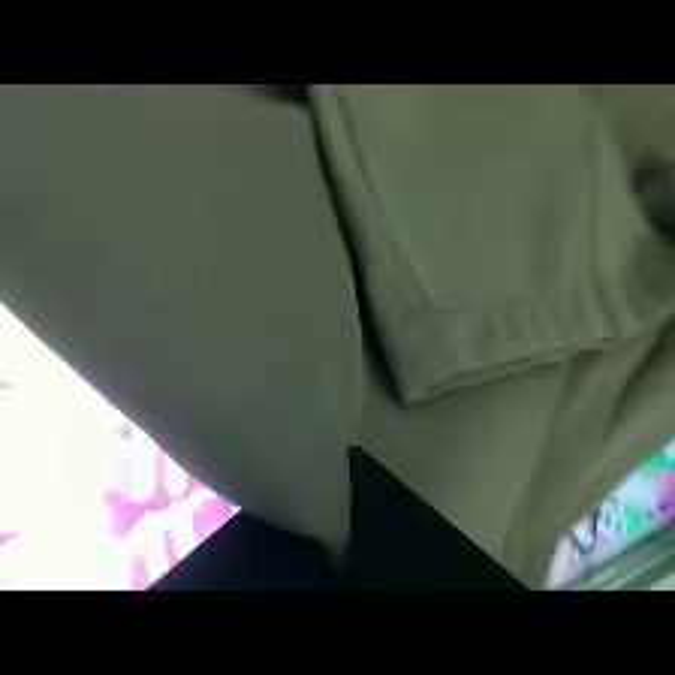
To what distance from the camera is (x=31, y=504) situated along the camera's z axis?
0.254 meters

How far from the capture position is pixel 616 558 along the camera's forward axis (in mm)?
399

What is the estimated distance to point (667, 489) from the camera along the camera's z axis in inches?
16.04

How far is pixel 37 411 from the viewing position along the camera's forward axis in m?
0.248

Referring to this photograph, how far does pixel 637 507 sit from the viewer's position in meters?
0.399
